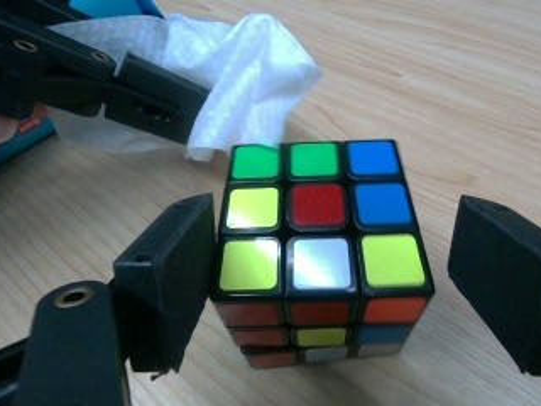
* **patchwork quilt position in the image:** can't see any patchwork quilt
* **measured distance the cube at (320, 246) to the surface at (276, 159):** 2.9 cm
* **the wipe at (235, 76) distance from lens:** 12.9 cm
